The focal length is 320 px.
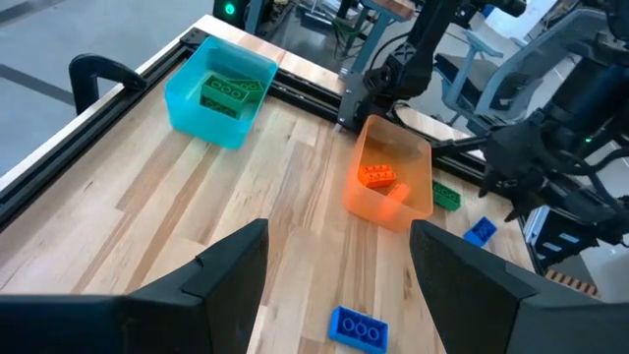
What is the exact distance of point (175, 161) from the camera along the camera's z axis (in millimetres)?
434

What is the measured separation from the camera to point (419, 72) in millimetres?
536

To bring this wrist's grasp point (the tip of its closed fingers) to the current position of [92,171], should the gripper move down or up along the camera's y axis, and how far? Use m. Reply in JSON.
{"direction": "up", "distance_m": 0.029}

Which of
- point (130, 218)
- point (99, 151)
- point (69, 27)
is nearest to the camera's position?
point (130, 218)

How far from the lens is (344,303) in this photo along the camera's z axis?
0.394 m

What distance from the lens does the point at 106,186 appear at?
1.234 feet

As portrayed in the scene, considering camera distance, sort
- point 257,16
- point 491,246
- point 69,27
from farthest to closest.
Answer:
point 69,27 → point 257,16 → point 491,246

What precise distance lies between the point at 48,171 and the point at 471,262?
432 millimetres

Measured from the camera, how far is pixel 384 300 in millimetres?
418

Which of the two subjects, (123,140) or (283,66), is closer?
(123,140)

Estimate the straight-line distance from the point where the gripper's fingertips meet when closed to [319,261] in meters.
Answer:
0.323

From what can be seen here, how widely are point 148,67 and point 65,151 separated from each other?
0.661 ft

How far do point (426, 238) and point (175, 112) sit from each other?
43.2 cm

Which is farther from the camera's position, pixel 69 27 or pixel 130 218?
pixel 69 27

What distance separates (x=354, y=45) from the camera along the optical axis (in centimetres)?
261.6

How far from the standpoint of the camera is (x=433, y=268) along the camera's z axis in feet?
0.297

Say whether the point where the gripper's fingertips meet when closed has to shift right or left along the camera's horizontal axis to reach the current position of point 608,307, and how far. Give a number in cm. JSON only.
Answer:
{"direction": "right", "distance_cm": 3.1}

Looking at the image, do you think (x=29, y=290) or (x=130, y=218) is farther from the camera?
(x=130, y=218)

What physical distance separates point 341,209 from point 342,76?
373 mm

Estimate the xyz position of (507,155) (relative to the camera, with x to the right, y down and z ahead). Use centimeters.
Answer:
(27.2, -3.4, 45.1)

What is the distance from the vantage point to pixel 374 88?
572 mm

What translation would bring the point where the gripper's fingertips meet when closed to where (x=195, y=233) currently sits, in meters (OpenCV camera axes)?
(-0.156, 0.045, 0.271)

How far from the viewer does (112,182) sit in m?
0.381

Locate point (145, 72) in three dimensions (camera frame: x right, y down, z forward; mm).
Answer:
(-268, -169, 497)

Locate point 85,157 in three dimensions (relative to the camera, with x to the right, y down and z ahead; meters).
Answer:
(-0.285, -0.027, 0.388)

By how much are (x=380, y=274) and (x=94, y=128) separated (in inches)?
16.71

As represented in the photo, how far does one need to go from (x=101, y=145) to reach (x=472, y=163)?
67.3 cm
